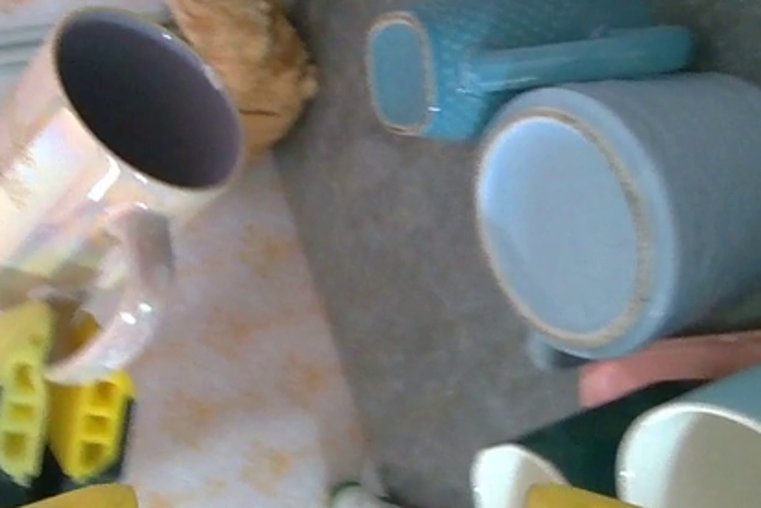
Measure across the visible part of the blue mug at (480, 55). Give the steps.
Actual size ≈ 12.1 cm
Opposite edges: (371, 91), (646, 1)
Apparent size = √((646 - 371)² + (91 - 1)²) = 289 px
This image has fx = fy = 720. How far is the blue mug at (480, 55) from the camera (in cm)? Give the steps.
Distance from the camera = focal length · actual size / apparent size = 720 · 12.1 / 289 = 30.1 cm
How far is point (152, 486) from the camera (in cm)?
69.1
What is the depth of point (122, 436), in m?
0.30
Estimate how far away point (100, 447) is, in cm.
29.6
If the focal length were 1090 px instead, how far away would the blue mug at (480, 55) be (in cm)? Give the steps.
Distance from the camera = focal length · actual size / apparent size = 1090 · 12.1 / 289 = 45.6 cm
